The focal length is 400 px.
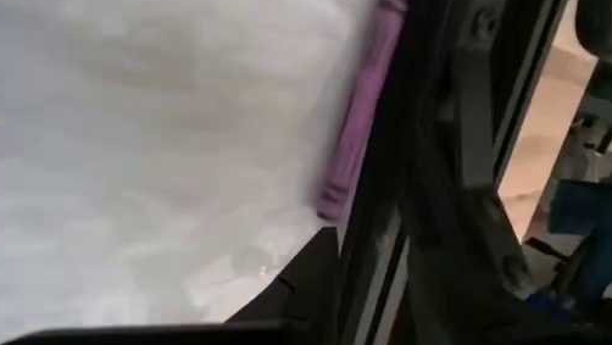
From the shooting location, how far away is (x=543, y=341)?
0.154ft

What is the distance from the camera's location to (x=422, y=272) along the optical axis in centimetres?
9.1

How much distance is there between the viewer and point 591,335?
39mm

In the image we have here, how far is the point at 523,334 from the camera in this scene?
5.3 centimetres

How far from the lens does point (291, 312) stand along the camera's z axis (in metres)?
0.063

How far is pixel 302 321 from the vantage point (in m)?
0.060

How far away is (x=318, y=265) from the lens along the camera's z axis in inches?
3.24

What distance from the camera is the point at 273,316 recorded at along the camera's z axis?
6.2 centimetres

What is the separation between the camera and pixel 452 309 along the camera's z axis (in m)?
0.074

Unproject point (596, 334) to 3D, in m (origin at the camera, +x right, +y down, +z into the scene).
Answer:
(0.031, 0.017, 0.039)
